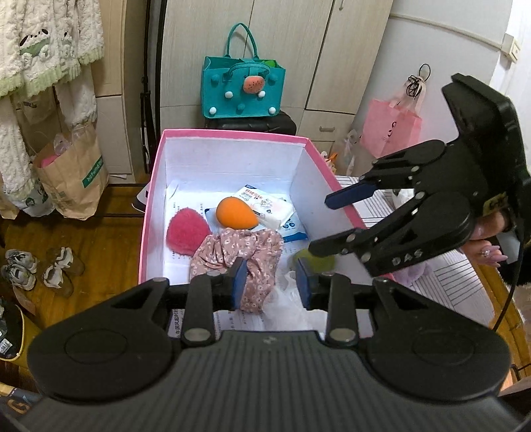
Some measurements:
(1) I'm about to grab the red puff at pixel (186,231). How wide is it? No need to be exact. Spell it out.
Solution: Six centimetres.
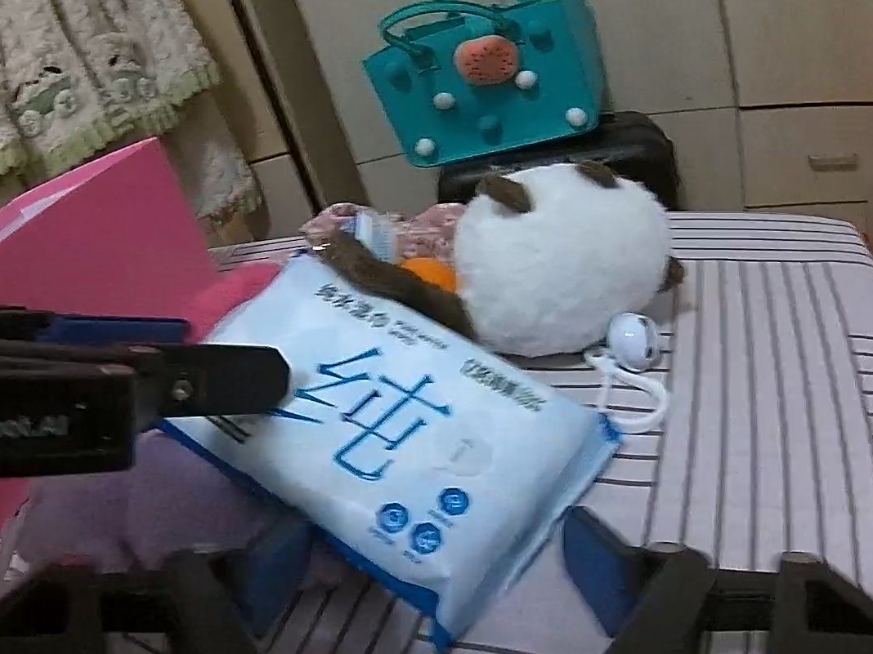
(2) I'm about to grab the panda plush at pixel (566,260). How wide is it? No need to be exact. Spell it out.
Solution: Eight centimetres.
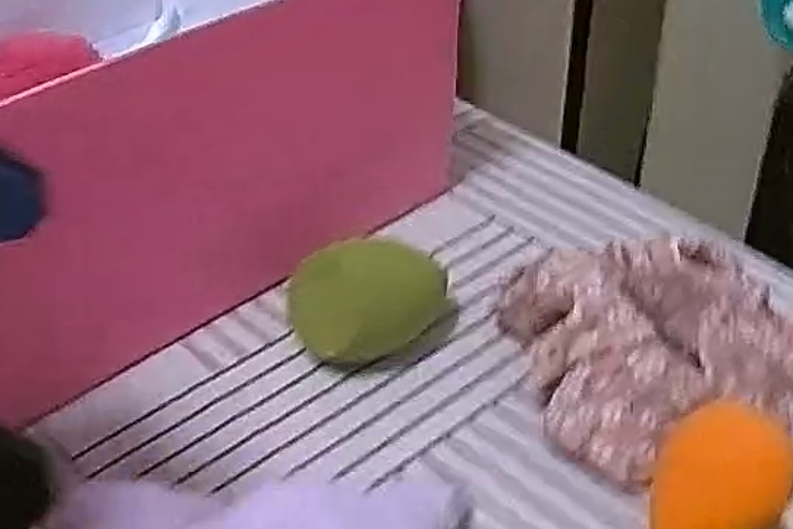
(3) I'm about to grab the green plush ball at pixel (367,302). How wide is it? No need to be exact. Spell it out.
Solution: Five centimetres.
